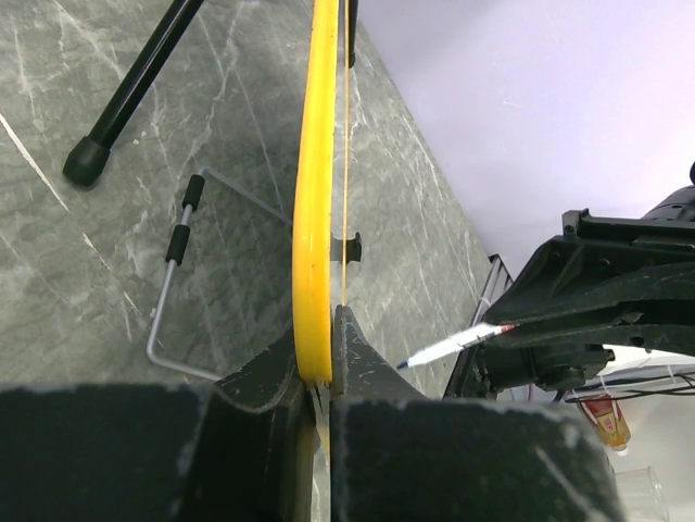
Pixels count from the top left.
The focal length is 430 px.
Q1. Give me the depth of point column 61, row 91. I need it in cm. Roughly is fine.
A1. Approx. 26 cm

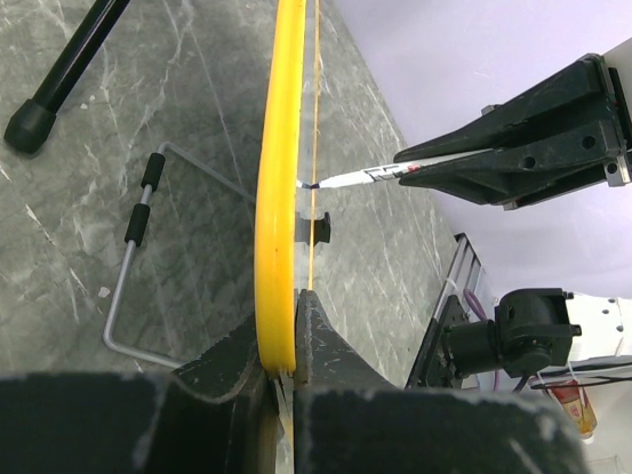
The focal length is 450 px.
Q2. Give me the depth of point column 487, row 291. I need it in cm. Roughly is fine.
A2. Approx. 80 cm

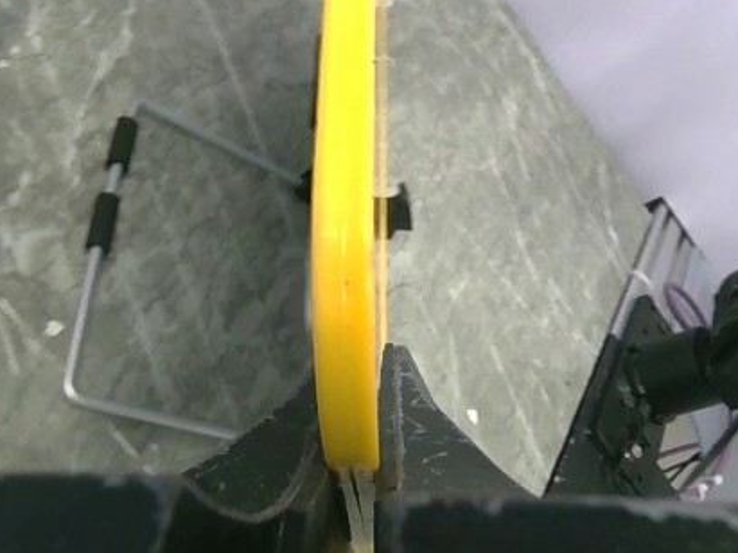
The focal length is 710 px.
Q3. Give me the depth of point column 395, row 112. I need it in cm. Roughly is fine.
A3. Approx. 50 cm

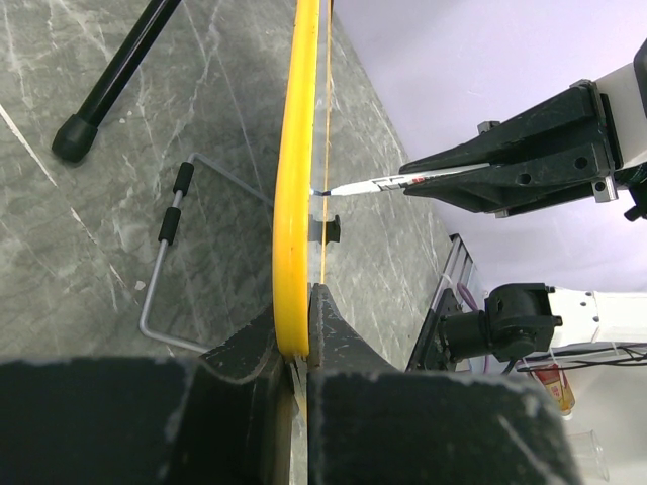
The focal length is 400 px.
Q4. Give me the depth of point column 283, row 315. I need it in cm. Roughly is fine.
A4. Approx. 8 cm

